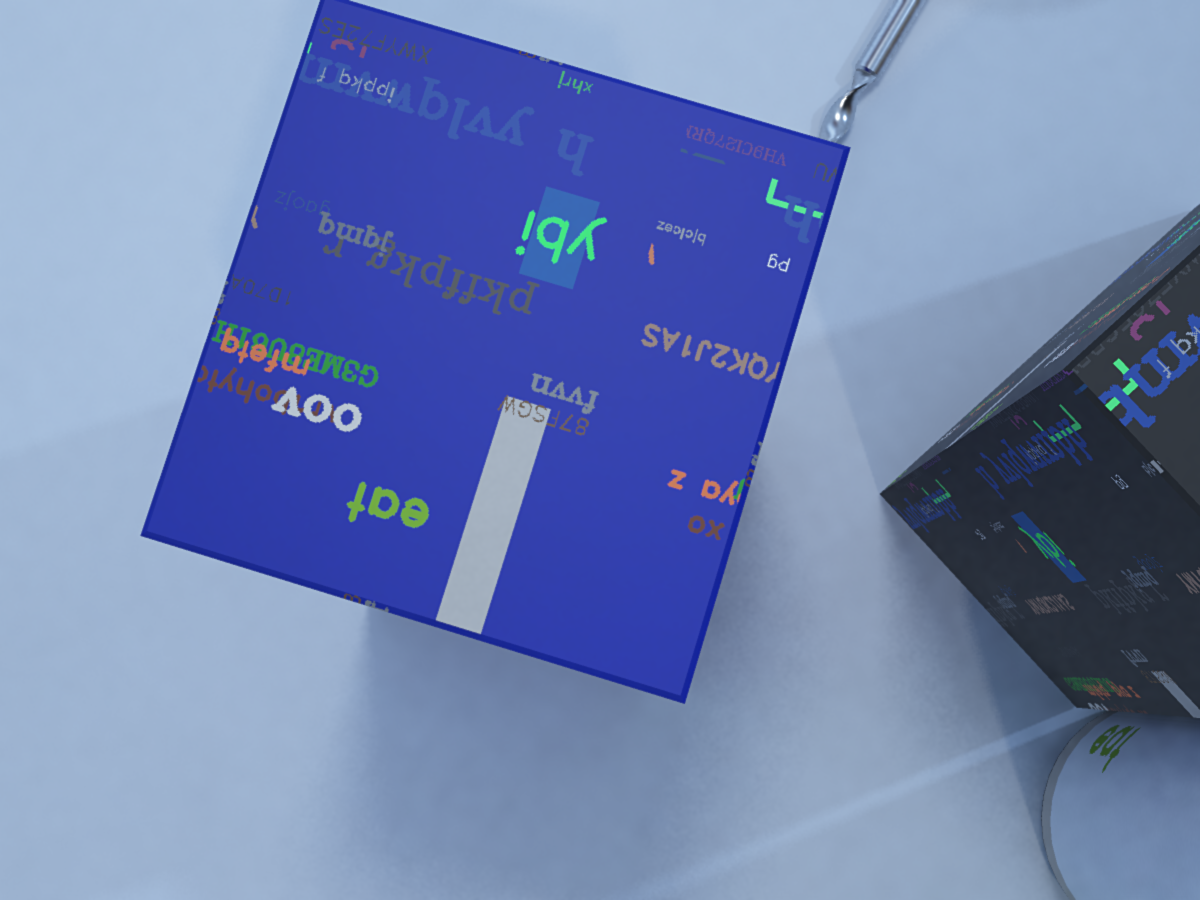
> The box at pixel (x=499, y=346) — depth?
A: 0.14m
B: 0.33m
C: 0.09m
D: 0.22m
D: 0.22m
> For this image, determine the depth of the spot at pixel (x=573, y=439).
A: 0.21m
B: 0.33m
A: 0.21m
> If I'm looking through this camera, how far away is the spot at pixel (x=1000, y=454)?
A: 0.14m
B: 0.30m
B: 0.30m
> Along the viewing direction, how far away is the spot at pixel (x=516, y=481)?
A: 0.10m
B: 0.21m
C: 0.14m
B: 0.21m
